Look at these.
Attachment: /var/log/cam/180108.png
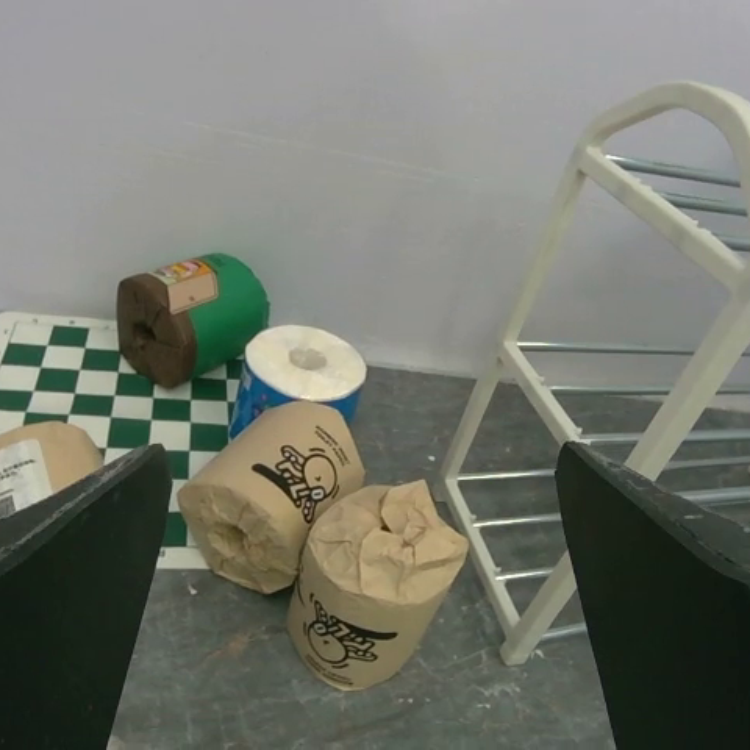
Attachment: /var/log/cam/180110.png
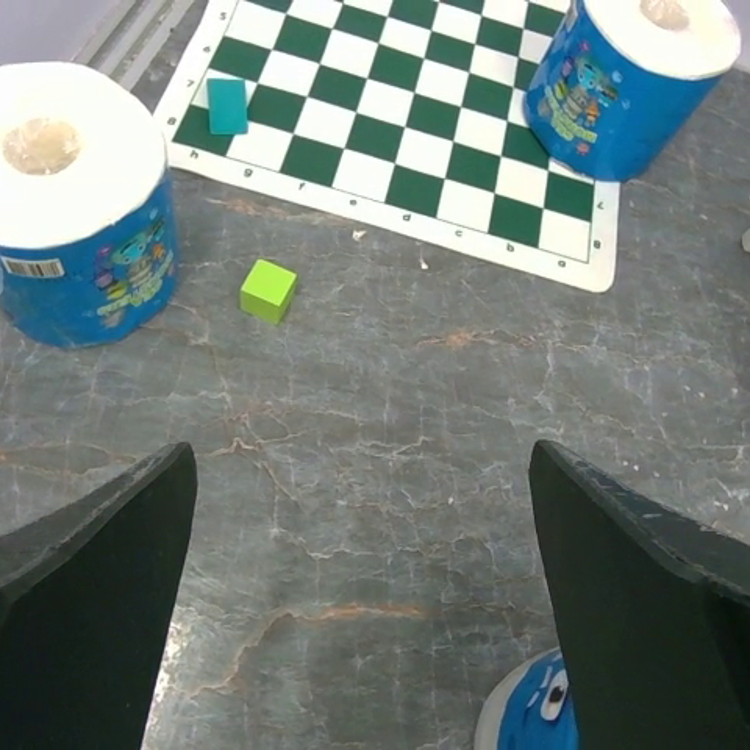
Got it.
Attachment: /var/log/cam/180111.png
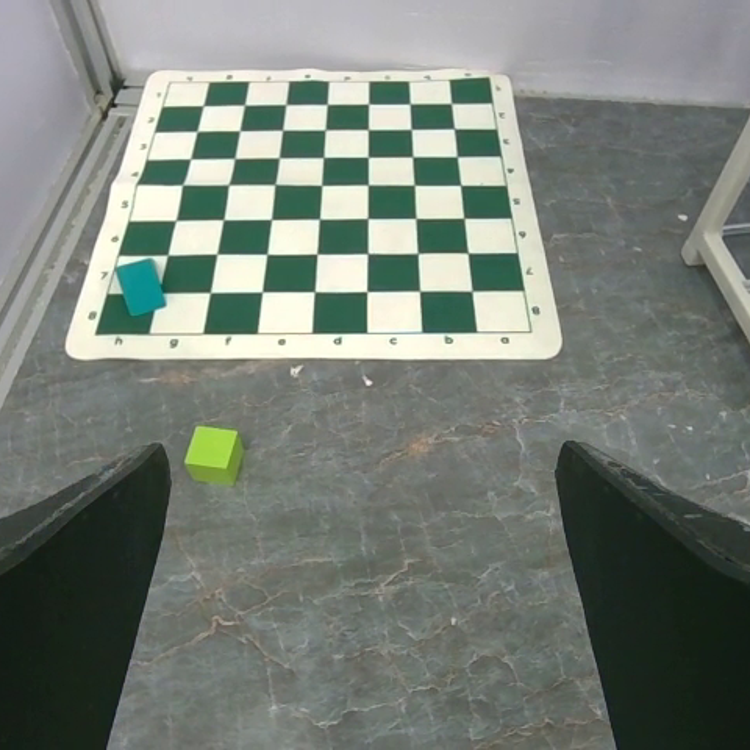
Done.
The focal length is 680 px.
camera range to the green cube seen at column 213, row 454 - 383 millimeters
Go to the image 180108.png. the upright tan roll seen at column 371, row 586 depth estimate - 428 millimeters
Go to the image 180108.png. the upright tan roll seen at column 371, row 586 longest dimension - 159 millimeters
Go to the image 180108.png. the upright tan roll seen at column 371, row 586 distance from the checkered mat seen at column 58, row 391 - 398 millimeters
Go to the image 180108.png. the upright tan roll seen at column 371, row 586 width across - 99 millimeters
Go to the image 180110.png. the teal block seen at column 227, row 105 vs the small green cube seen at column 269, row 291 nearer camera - The small green cube
